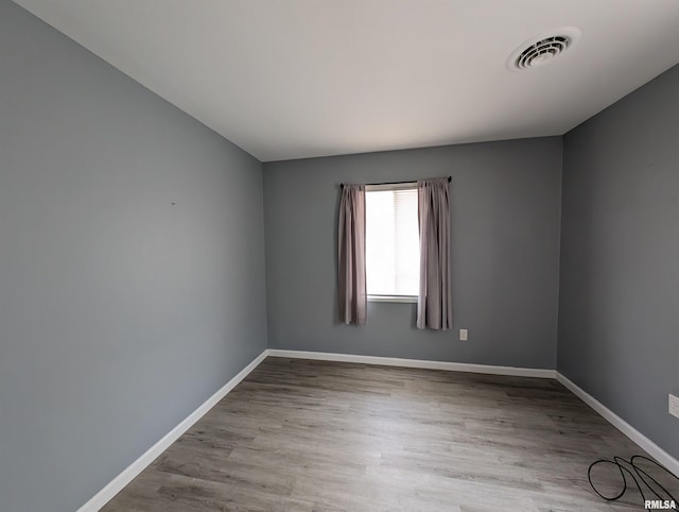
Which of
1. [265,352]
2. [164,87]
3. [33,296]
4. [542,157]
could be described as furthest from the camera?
[265,352]

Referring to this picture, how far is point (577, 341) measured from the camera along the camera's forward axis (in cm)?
238

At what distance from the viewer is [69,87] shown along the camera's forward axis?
1.31 m

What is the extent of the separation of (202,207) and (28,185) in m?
1.10

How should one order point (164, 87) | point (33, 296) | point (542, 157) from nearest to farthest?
point (33, 296)
point (164, 87)
point (542, 157)

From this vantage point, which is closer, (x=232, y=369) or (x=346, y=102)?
(x=346, y=102)

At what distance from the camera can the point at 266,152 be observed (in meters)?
2.95

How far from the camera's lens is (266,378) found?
9.18ft

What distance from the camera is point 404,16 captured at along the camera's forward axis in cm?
121

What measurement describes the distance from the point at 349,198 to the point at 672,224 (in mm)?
2423

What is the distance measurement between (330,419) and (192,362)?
3.98ft

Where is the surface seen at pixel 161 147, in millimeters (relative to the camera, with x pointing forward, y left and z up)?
(1850, 1259, 771)

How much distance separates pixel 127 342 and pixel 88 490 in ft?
2.42

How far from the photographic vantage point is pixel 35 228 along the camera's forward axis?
3.87 feet

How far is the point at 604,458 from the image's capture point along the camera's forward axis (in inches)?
66.6

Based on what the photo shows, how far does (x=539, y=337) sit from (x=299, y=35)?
10.8 feet

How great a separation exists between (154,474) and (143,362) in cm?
68

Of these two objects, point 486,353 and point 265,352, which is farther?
point 265,352

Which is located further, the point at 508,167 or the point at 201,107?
the point at 508,167

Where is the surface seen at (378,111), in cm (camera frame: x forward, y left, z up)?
(207, -31, 115)

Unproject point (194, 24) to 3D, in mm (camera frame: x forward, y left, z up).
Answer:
(1248, 692, 1103)

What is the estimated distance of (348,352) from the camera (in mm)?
3162

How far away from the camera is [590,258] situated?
2229mm
